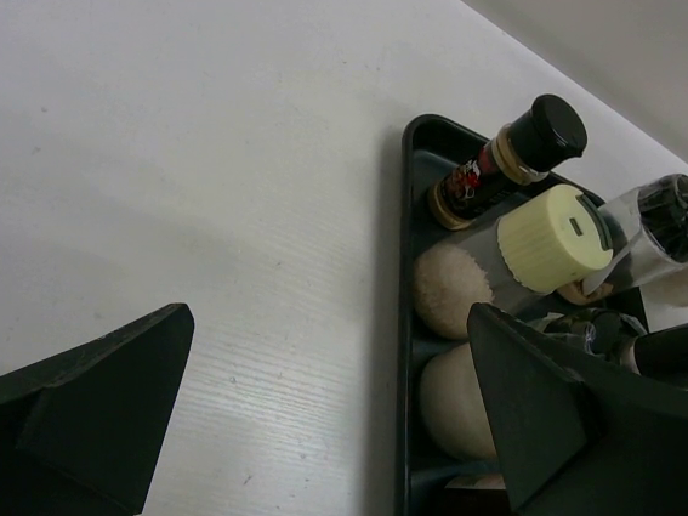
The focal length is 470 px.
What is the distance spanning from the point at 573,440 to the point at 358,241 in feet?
0.733

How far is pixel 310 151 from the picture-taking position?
0.307 m

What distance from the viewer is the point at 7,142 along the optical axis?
0.219 m

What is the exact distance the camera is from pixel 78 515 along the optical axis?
0.294ft

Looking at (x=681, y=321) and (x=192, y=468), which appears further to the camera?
(x=681, y=321)

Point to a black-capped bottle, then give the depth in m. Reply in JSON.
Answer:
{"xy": [533, 146], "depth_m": 0.268}

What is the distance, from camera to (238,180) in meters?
0.272

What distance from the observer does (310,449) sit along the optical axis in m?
0.232

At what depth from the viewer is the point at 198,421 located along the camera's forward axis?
0.212 metres

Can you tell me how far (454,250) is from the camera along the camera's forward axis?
0.277 meters

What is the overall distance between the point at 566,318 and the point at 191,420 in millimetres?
175

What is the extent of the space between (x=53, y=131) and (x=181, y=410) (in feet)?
0.491

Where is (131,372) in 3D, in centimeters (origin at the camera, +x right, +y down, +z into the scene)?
(-5.0, 2.7, 11.1)

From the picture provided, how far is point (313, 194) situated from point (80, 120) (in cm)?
13.2

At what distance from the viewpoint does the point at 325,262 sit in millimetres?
280

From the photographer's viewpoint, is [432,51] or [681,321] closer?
[432,51]

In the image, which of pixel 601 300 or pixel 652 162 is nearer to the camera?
pixel 601 300

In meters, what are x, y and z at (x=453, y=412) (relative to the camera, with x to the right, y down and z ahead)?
(0.057, 0.080, 0.245)
